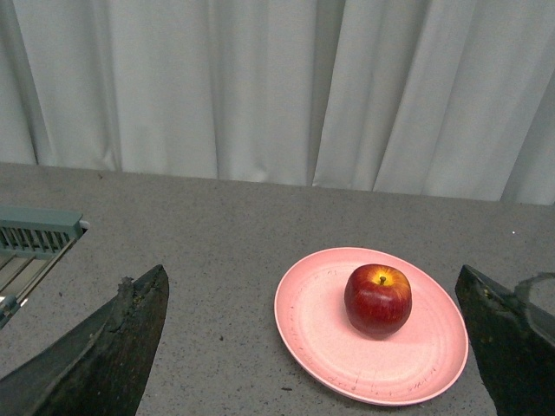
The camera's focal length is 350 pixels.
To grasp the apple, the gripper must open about 73 millimetres.
